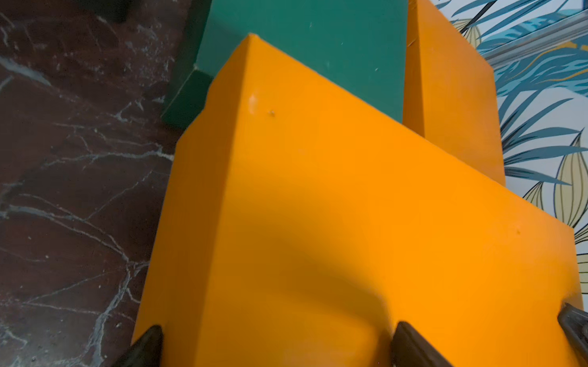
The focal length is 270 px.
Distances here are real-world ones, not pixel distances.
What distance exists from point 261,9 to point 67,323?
284 millimetres

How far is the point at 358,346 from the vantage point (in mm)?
94

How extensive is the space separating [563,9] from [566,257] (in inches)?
25.59

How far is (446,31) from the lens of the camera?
46.2 centimetres

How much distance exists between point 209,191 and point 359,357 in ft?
0.243

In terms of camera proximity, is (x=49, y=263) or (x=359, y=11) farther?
(x=359, y=11)

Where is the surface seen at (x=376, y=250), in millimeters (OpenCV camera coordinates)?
(32, 24, 107)

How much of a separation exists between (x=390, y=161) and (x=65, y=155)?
10.02 inches

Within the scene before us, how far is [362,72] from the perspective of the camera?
294mm

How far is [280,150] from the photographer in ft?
0.297

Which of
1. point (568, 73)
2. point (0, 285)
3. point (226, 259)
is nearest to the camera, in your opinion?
point (226, 259)

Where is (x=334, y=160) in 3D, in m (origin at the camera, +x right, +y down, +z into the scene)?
(0.015, -0.008, 0.103)

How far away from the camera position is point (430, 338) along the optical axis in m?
0.116

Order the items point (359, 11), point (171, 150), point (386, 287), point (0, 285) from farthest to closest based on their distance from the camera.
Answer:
point (359, 11) > point (171, 150) > point (0, 285) > point (386, 287)

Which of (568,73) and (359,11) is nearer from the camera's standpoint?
(359,11)

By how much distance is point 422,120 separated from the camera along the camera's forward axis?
1.246 feet

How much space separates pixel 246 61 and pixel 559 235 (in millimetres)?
280

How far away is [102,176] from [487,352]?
29.7 cm

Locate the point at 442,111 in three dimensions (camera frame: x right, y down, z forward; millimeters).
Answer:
(223, -102, 419)

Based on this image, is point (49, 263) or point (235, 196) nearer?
point (235, 196)

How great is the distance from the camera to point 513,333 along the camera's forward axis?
162mm

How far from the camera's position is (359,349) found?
0.094 m

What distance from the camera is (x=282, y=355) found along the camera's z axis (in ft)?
0.260
